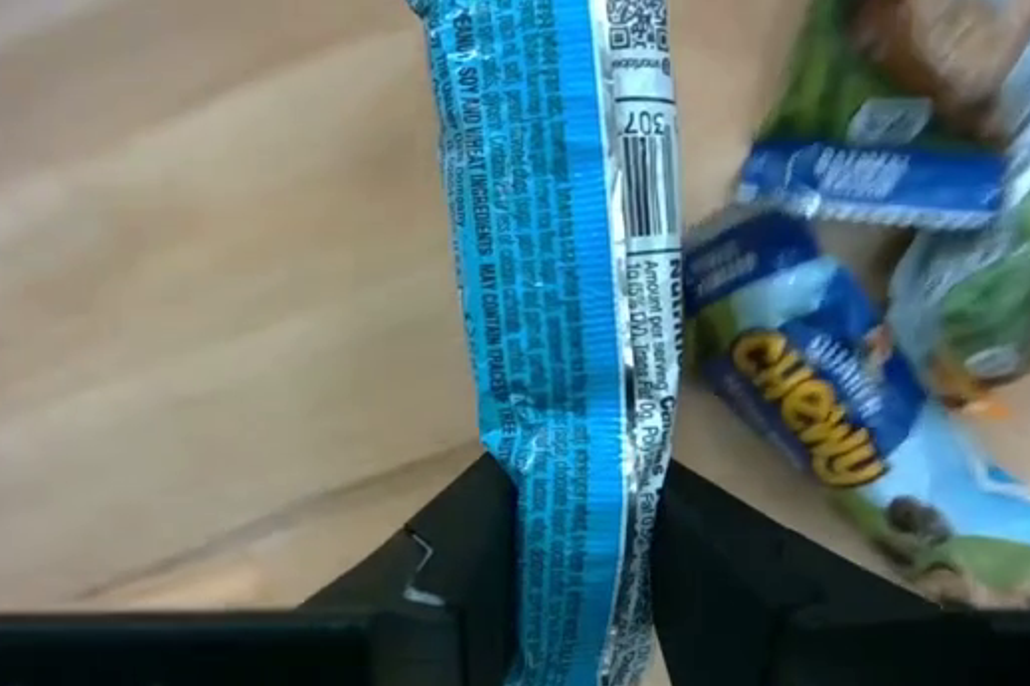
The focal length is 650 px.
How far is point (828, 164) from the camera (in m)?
0.116
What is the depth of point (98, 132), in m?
0.126
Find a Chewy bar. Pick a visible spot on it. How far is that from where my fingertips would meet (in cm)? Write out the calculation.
Where the fingertips would meet: at (576, 474), depth ≈ 11.0 cm
Chewy bar: at (919, 187), depth ≈ 11.0 cm
Forward = object depth − fingertip depth = 11.0 − 11.0 = 0.0 cm
Right of the fingertips ≈ 6.0 cm
Down from the fingertips ≈ -4.9 cm
Distance = √(forward² + right² + down²) = √(0.0² + 6.0² + (-4.9)²) = 7.7 cm
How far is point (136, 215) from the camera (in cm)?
12.9
